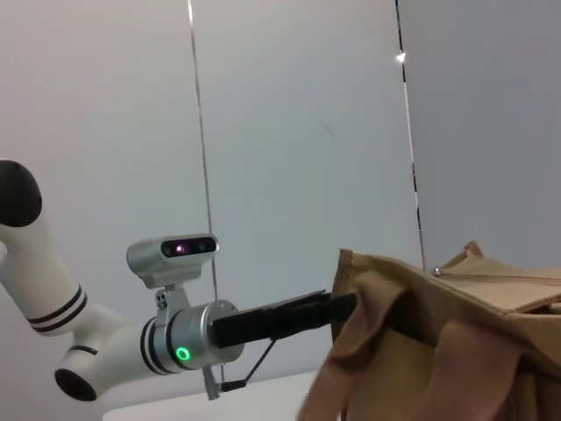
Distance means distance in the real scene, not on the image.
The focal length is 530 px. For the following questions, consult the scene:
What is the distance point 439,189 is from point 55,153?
26.16 inches

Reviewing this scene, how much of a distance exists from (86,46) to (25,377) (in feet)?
1.72

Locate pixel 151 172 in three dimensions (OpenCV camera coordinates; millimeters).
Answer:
(-224, -65, 881)

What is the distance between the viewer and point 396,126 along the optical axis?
1.05m

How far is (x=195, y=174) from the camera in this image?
2.970 feet

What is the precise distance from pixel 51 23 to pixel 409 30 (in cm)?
64.5

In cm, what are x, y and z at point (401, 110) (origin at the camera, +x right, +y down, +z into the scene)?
(22.8, -20.1, 105.2)

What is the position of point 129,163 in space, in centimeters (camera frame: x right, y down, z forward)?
(-25.7, -7.9, 87.1)

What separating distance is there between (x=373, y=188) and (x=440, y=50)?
274mm

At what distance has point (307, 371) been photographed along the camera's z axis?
962 millimetres

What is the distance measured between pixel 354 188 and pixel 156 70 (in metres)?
0.41

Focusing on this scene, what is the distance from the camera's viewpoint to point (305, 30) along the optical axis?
99.3 cm

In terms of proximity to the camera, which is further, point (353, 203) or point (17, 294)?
point (353, 203)

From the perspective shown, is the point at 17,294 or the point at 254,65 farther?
the point at 254,65

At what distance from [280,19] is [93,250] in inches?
20.60

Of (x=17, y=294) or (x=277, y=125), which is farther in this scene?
(x=277, y=125)

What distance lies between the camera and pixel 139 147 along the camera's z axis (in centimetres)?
87.8

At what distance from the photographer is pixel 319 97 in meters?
1.00

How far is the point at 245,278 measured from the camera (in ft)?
3.04

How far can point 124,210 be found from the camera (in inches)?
34.07

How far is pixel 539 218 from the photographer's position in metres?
0.78
